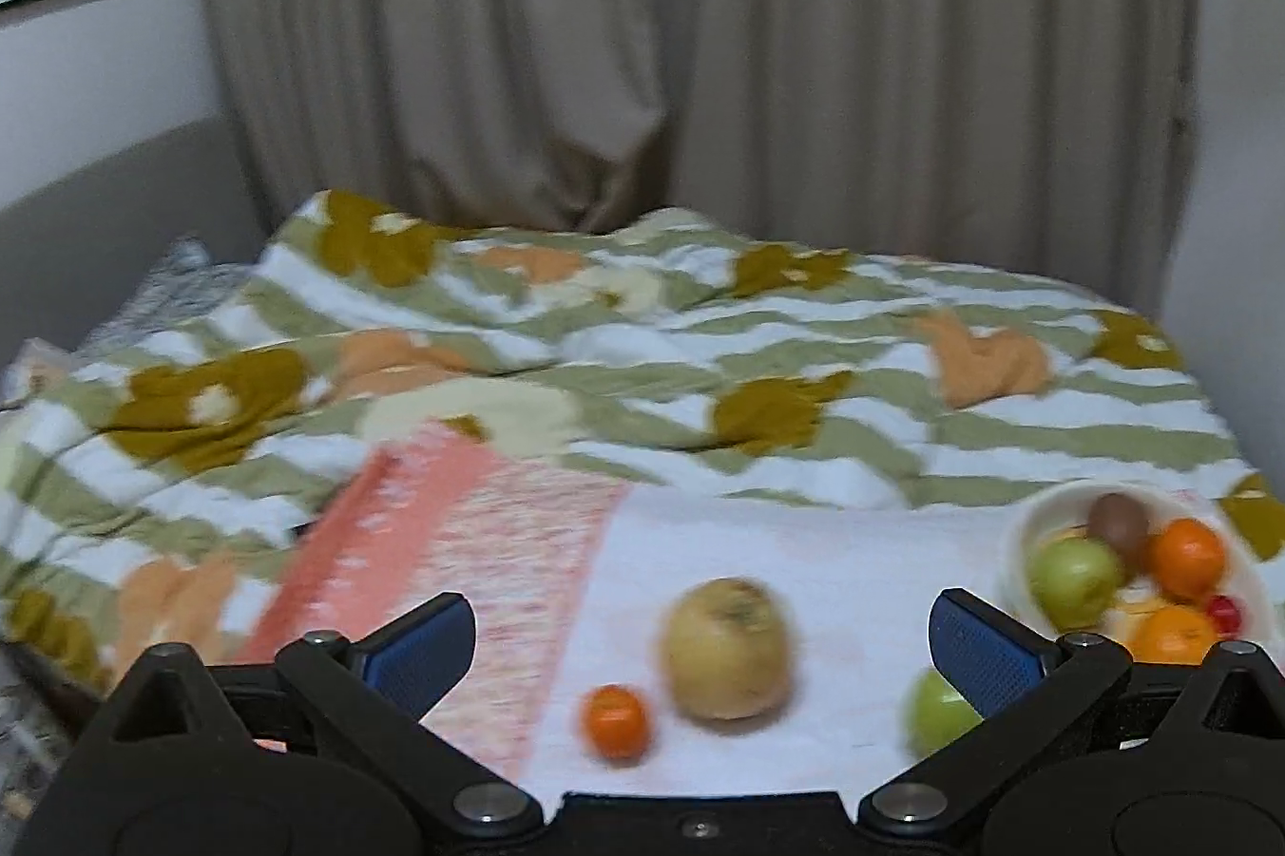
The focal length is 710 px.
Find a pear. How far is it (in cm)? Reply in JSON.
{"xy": [726, 648], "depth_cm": 31.9}
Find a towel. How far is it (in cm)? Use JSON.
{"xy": [852, 563], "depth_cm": 43.4}
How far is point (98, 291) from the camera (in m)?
0.940
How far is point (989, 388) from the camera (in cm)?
93.5
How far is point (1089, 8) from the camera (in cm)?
107.4
